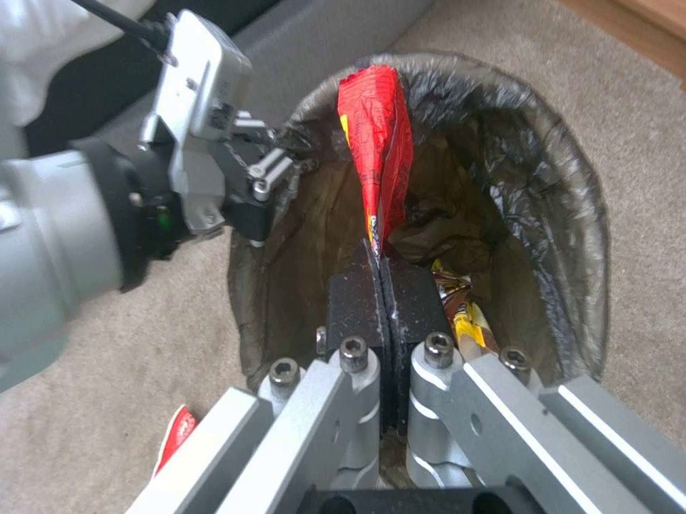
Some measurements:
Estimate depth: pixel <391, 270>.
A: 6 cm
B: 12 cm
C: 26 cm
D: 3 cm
B
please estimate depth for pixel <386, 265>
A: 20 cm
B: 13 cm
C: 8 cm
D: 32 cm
B
